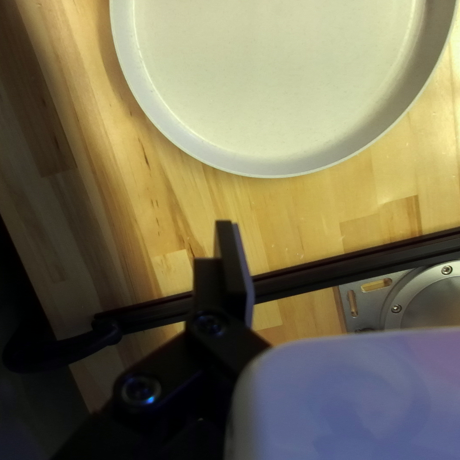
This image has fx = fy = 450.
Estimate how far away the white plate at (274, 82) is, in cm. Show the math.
Real span ≈ 22.5 cm
Opposite edges: (130, 88), (422, 88)
Span in the image = 422 - 130 = 292 px
Depth = focal length * real span / span in the image = 450 * 22.5 / 292 = 34.7 cm
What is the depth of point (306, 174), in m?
0.391
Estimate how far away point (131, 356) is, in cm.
46.4
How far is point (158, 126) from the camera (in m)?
0.358
